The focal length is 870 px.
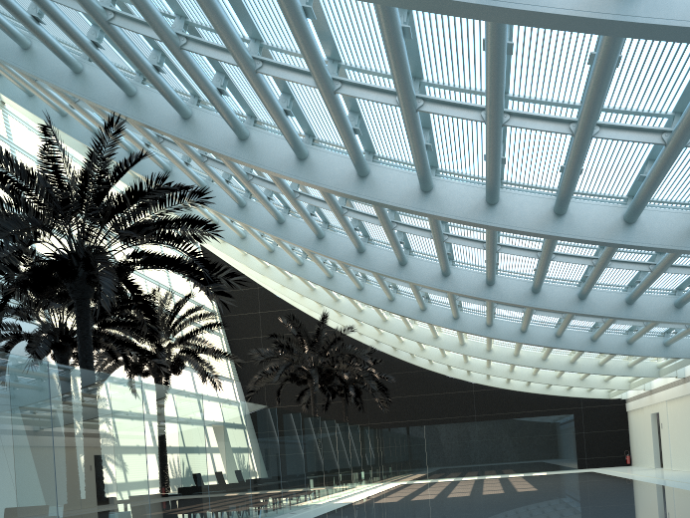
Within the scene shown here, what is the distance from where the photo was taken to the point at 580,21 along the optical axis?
21.9 feet

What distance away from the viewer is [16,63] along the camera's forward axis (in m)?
14.4

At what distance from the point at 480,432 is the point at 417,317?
17.8 meters

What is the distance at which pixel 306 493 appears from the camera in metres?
23.5

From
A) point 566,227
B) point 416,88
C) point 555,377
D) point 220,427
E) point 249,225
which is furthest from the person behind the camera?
point 555,377

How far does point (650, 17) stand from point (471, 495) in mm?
19664

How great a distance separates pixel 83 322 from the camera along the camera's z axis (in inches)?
549

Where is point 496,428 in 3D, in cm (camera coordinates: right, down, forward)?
(723, 797, 4070)

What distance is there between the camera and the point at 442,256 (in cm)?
1696

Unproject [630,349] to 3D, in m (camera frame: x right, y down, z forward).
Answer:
(7.80, 2.43, 23.71)

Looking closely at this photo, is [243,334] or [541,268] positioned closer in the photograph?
[541,268]

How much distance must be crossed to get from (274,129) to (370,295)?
1206cm

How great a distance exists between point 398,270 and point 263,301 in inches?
1058

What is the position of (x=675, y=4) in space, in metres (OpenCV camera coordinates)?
(2.30, -1.72, 6.54)

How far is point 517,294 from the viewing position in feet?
60.6

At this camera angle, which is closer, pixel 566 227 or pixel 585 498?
pixel 566 227

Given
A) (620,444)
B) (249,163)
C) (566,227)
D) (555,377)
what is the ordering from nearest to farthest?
(566,227) < (249,163) < (555,377) < (620,444)

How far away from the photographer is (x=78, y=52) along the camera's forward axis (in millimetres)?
14691

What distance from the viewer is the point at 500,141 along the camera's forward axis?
1038 cm

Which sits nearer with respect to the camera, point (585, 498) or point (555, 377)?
point (585, 498)

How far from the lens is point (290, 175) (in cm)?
1333

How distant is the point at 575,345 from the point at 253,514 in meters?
10.7

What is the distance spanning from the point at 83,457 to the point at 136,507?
176 cm
